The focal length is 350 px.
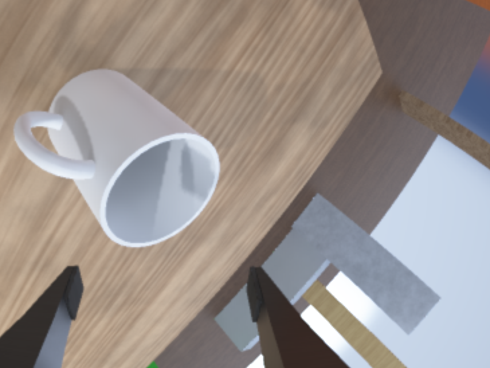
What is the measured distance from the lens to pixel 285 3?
1.019ft

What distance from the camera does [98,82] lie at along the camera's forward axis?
0.207 m

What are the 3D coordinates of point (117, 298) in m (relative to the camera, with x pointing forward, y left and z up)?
(0.403, 0.155, -0.146)

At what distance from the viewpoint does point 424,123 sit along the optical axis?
2.452m

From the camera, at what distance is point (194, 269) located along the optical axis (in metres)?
0.482

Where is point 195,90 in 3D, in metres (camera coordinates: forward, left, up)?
(0.299, 0.042, 0.082)

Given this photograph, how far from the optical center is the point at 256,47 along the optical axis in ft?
1.049

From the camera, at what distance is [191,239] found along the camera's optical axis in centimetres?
43.2

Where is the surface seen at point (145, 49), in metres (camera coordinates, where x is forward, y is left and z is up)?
(0.241, 0.071, 0.102)

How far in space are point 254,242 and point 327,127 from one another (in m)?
0.213

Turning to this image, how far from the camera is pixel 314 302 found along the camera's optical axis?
2.747 meters

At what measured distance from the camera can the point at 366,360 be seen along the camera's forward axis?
2.411m

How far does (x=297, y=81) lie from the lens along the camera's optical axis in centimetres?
39.3
